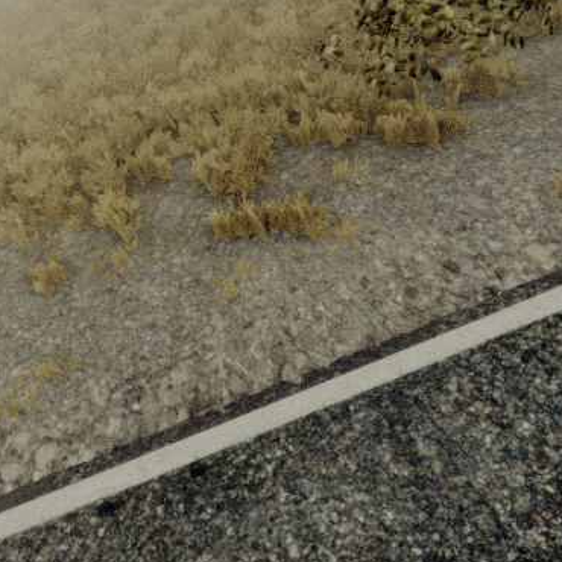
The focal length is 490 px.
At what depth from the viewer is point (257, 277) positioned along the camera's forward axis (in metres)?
4.29

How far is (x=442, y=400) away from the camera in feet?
10.7

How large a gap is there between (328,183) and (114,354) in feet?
8.68

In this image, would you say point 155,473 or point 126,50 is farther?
point 126,50

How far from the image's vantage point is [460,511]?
2.87 meters

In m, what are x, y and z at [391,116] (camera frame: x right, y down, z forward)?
(1.11, -1.72, 5.02)

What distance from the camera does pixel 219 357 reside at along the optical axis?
3826 millimetres

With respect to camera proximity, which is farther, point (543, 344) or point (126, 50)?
point (126, 50)

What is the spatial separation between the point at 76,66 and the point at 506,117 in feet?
23.7

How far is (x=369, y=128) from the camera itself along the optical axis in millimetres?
5434

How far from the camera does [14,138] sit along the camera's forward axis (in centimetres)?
669

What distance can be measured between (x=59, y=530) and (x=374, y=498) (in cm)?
184

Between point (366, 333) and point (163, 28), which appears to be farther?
point (163, 28)

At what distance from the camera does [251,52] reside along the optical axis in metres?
6.87

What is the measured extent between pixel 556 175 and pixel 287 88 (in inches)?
126

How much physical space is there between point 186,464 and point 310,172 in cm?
313

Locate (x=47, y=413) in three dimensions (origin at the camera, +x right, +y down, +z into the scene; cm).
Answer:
(-179, 100, 369)

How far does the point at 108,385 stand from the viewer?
149 inches

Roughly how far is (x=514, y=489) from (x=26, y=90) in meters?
7.66

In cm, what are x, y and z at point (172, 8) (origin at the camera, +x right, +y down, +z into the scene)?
(-214, -542, 877)

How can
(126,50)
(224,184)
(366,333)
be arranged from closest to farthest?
1. (366,333)
2. (224,184)
3. (126,50)

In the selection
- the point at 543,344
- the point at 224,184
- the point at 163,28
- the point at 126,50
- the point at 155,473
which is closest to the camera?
the point at 155,473

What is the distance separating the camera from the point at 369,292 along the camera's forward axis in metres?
4.06
